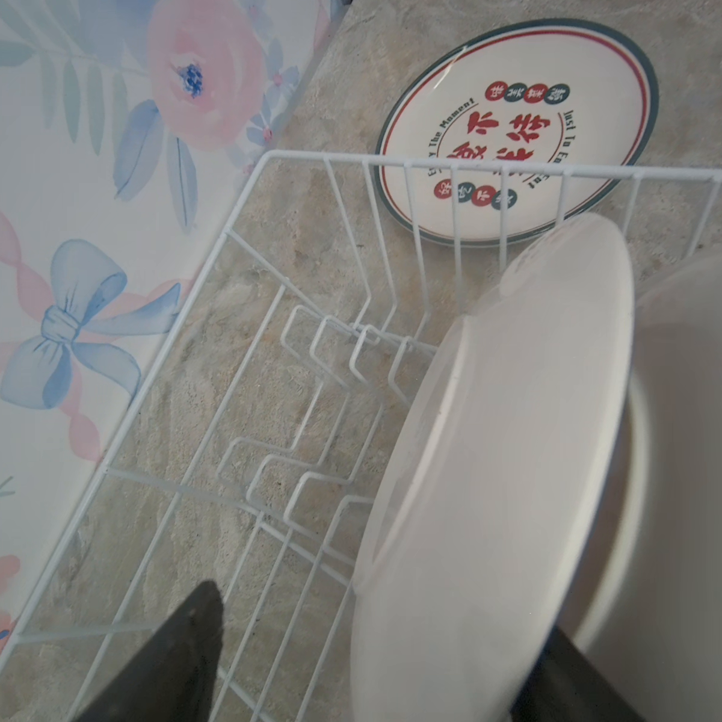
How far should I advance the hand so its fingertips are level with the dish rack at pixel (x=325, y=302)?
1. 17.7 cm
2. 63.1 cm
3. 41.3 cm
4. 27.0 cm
4.
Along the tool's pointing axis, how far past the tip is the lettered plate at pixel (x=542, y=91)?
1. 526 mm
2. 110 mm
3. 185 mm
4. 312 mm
4.
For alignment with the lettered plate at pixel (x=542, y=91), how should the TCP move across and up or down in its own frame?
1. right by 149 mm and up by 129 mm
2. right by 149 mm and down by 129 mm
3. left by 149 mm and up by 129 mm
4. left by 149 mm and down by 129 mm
1.
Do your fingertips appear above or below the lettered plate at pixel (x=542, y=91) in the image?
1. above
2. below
2.
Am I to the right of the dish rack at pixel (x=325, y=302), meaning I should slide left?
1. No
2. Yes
2.
